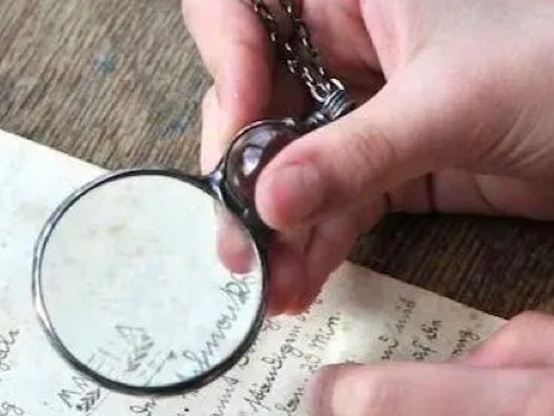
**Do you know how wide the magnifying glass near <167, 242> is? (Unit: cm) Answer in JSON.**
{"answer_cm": 4.5}

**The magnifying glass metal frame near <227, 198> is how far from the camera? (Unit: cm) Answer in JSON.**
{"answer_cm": 40.2}

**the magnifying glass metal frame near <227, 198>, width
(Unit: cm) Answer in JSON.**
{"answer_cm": 4.1}

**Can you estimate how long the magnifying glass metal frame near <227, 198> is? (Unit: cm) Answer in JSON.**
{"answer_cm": 8.1}

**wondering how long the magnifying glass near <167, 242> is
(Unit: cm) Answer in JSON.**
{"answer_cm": 8.8}

